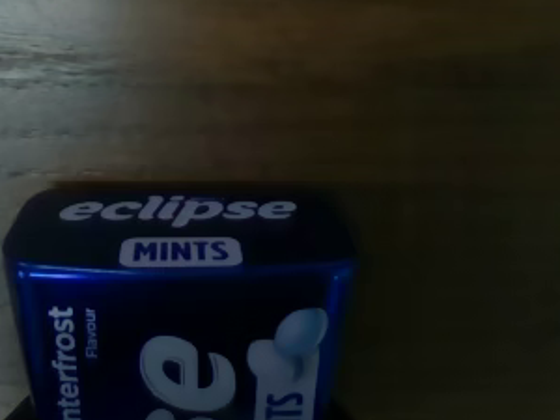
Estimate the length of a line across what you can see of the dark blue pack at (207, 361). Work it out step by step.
Real size ≈ 3.4 cm
Edges: (27, 361), (335, 361)
Size in the image = 335 − 27 = 308 px
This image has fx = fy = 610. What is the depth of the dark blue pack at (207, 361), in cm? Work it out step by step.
Depth = focal length × real size ÷ size in the image = 610 × 3.4 ÷ 308 = 6.7 cm
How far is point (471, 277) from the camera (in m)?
0.09
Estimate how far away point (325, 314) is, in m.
0.06
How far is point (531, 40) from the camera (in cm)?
7.8
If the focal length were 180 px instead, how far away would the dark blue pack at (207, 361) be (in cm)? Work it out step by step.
Depth = focal length × real size ÷ size in the image = 180 × 3.4 ÷ 308 = 2.0 cm
